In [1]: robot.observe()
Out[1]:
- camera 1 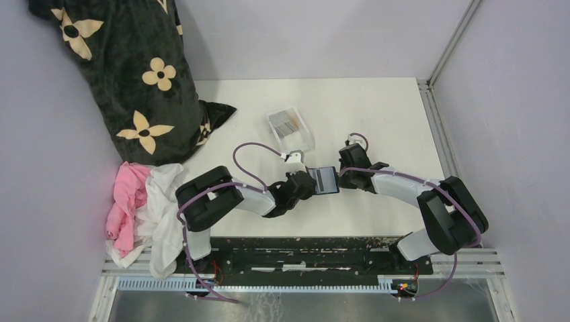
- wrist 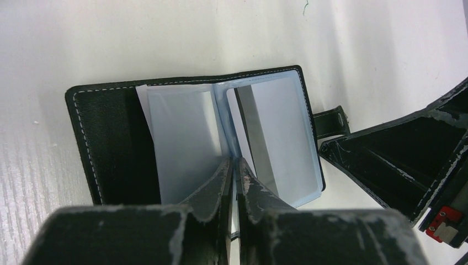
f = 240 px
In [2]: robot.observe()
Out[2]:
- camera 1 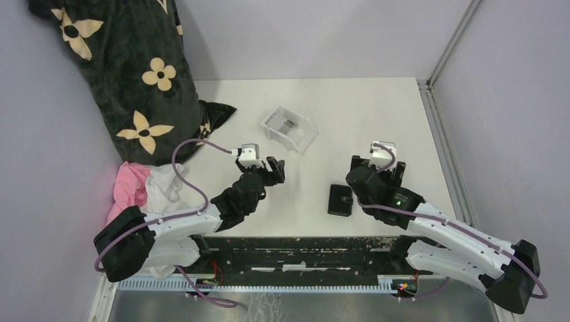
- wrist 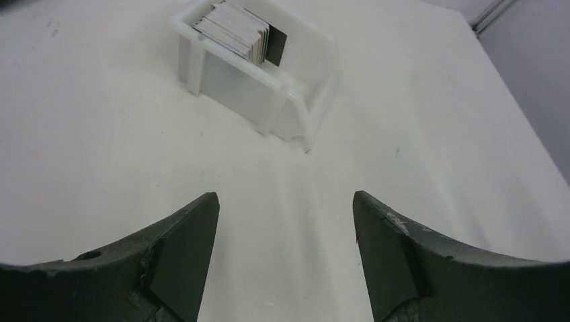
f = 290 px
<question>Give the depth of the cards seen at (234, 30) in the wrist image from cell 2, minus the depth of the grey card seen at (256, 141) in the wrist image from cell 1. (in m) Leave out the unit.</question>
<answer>0.125</answer>
